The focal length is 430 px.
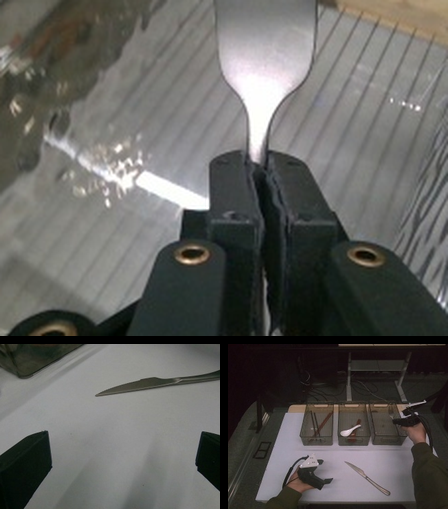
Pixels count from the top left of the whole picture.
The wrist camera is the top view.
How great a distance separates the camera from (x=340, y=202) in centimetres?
19.6

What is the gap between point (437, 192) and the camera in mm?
154

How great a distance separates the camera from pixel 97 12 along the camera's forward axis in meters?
0.198

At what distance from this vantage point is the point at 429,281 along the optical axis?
0.390 ft

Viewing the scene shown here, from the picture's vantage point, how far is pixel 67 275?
18.7cm

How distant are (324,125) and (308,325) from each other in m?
0.151

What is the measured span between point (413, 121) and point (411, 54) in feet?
0.140

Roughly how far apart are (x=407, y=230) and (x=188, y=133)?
10.8 cm

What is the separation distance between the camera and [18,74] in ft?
0.572

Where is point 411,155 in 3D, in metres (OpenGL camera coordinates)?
(0.089, 0.006, -0.205)

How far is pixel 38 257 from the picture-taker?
19.1 cm

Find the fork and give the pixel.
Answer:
(263,26)

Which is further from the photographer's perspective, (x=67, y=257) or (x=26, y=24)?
(x=67, y=257)

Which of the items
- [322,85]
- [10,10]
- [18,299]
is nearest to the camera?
[10,10]

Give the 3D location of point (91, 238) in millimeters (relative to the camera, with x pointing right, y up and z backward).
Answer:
(-60, -32, -194)

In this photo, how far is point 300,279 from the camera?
7.5 cm

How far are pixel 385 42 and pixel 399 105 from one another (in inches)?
1.63

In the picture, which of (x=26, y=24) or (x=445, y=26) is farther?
(x=445, y=26)
